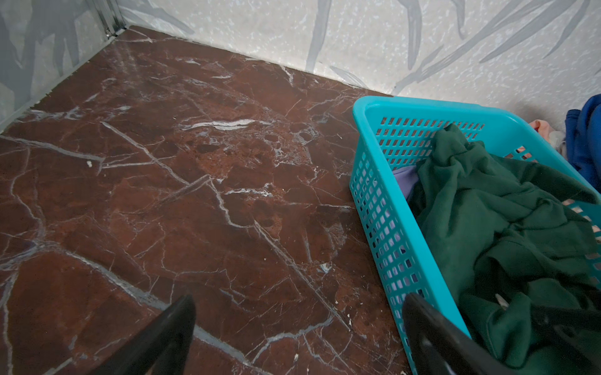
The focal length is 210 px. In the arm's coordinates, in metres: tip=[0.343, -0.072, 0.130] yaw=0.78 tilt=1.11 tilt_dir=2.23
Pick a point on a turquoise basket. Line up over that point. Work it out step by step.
Turquoise basket: at (399, 124)
Where the gripper would land: (266, 330)
Gap right in the picture ≈ 0.133 m
Gap up in the picture ≈ 0.191 m
Picture right, in the arm's axes = (cos(yaw), sin(yaw)) = (cos(0.78), sin(0.78)) = (0.711, 0.703)
Picture up, in the arm's axes = (-sin(yaw), cos(yaw)) = (-0.703, 0.711)
Move = gap right · picture right + gap up · picture up = 0.133 · (0.711, 0.703) + 0.191 · (-0.703, 0.711) = (-0.040, 0.229) m
Goal = tip + move = (0.343, -0.072) + (-0.040, 0.229) = (0.303, 0.157) m
Length of the move = √((-0.040)² + 0.229²) = 0.232 m
Already lined up (within 0.02 m)? 0.232 ≥ 0.02, so no
